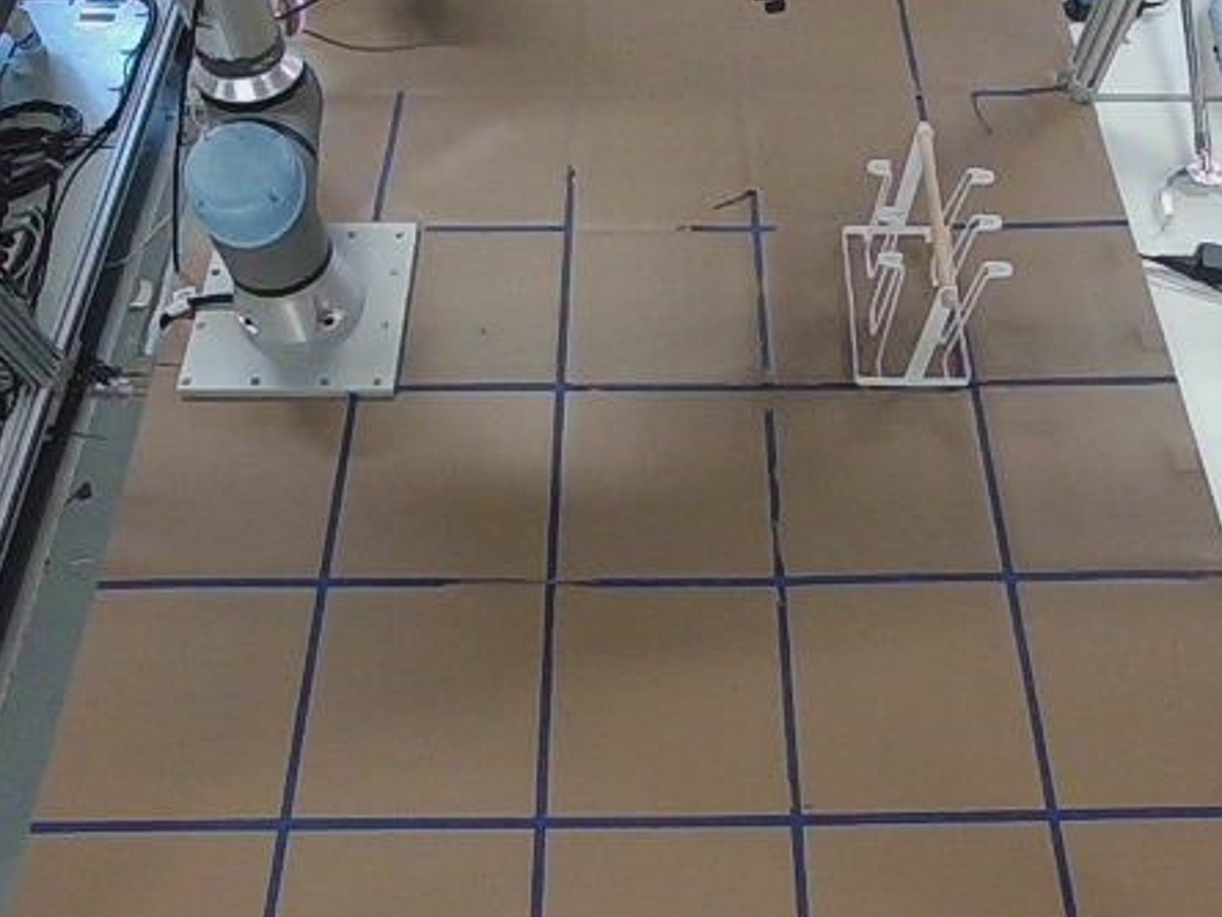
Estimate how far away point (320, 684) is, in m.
1.01
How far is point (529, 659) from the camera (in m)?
1.02
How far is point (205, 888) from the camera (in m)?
0.92
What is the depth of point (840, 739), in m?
0.98
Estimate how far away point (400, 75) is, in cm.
143.6
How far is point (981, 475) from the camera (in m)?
1.12
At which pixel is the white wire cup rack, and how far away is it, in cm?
(909, 301), 122.5 cm
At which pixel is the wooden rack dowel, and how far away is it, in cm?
(948, 298), 102.9 cm
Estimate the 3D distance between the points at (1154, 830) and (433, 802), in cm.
66.7
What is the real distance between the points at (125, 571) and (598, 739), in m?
0.53
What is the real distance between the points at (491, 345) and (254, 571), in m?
0.37
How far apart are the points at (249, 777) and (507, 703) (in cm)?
25.1
